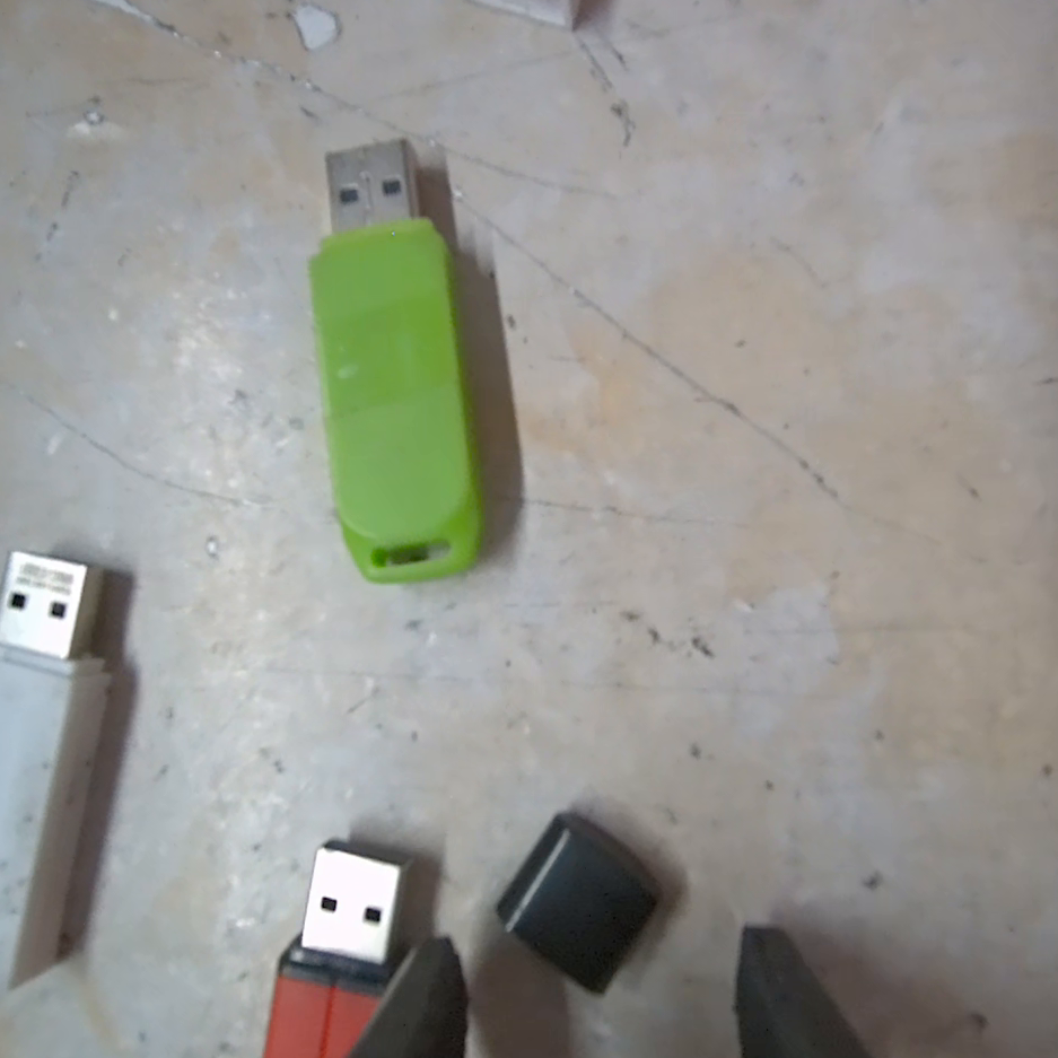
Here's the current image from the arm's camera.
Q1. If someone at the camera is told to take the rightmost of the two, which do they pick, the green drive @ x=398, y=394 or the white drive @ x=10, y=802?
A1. the green drive

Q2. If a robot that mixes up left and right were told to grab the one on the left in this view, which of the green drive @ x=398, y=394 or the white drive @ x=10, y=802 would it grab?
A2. the green drive

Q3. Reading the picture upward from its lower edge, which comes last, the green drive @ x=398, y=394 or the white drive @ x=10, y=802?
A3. the green drive

